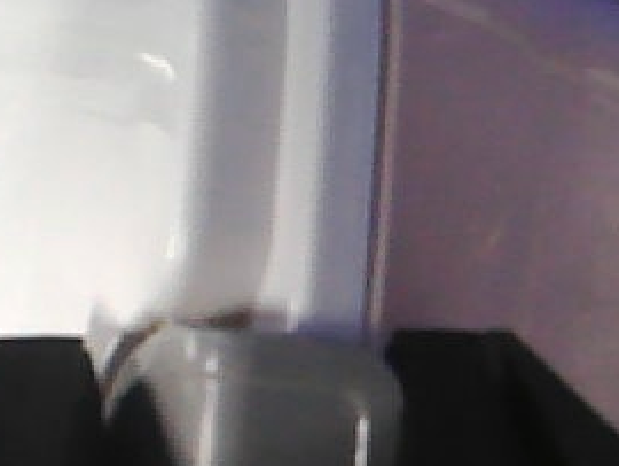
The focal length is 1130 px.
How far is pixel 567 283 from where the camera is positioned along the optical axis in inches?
5.80

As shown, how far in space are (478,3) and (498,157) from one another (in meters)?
0.019

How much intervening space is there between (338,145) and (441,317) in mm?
26

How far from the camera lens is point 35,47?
14.7cm

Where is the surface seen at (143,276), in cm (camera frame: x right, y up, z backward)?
(-1.7, -0.4, -11.7)

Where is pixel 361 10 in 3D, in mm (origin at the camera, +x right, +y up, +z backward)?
(5, 23, -117)

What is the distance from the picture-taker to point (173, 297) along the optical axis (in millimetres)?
114

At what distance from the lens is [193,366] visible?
3.97 inches

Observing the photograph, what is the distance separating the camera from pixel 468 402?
101 mm

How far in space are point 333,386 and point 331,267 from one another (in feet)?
0.050

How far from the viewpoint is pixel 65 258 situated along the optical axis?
13.1 cm

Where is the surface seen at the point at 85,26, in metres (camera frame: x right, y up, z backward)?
(-0.027, 0.025, -0.136)

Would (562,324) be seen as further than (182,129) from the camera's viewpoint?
Yes

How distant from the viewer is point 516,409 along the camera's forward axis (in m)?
0.101

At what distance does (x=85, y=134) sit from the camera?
0.433 ft

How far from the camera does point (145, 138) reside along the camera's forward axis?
120 millimetres

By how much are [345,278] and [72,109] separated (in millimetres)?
45

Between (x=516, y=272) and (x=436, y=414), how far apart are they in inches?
1.75

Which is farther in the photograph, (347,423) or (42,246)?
(42,246)

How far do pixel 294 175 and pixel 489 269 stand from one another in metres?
0.033

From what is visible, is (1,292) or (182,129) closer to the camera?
(182,129)
